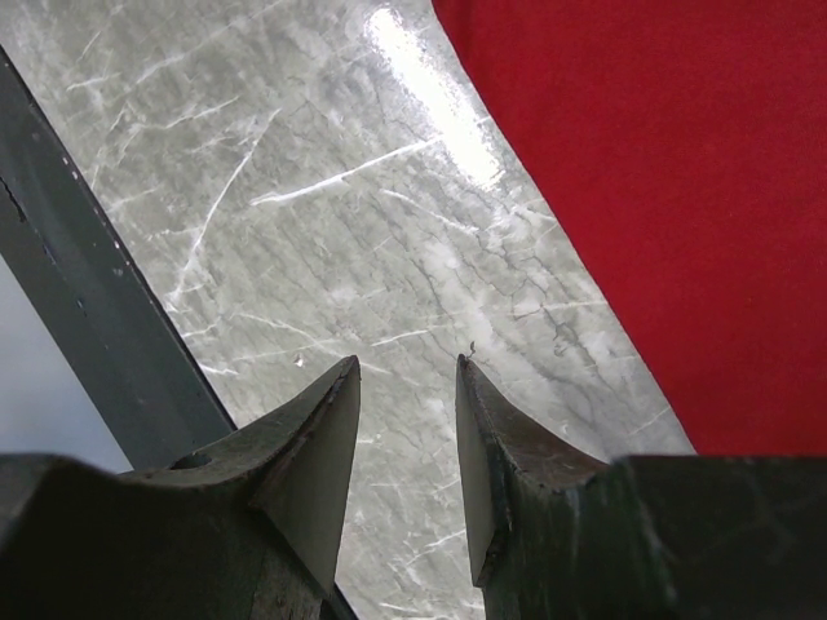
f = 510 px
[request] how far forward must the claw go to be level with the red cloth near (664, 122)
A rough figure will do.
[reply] 3 inches.
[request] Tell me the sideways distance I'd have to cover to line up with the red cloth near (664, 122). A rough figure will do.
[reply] Right 3 inches.
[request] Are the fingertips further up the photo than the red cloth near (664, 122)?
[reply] No.
